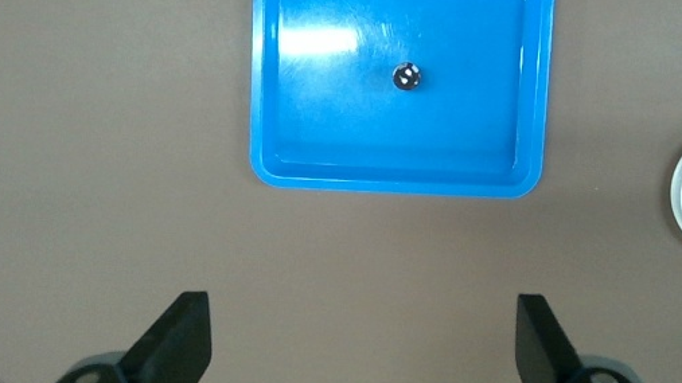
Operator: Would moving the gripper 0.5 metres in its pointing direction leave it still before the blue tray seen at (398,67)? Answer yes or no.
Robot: No
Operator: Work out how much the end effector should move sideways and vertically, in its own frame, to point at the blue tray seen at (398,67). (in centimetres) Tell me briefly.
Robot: You'd move 1.3 centimetres right and 9.0 centimetres up.
